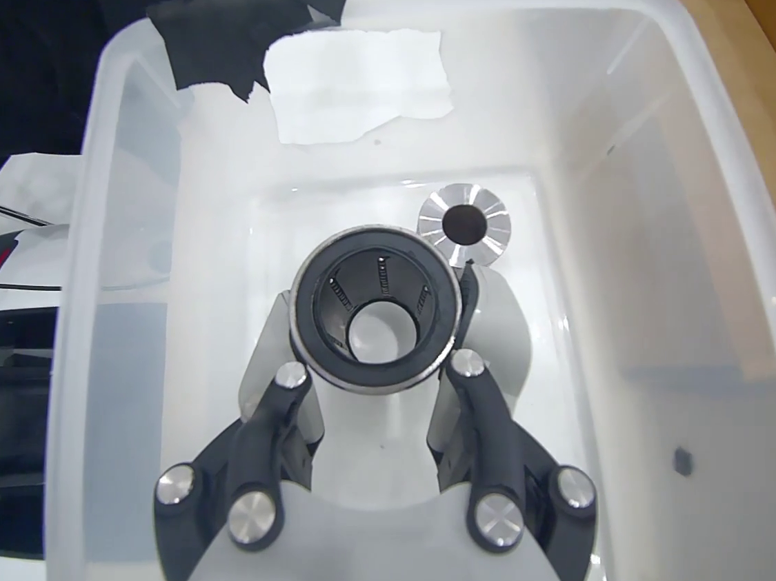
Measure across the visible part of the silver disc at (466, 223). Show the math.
Actual size: about 3.8 cm
Opposite edges: (435, 192), (499, 256)
Size in the image = sqrt((499 - 435)^2 + (256 - 192)^2) = 91 px
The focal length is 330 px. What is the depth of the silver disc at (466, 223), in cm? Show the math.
Depth = focal length * actual size / size in the image = 330 * 3.8 / 91 = 13.8 cm
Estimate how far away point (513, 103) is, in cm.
14.5
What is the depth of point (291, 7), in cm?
10.1
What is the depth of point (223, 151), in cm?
16.2
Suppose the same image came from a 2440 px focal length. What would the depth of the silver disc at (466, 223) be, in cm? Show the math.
Depth = focal length * actual size / size in the image = 2440 * 3.8 / 91 = 101.9 cm
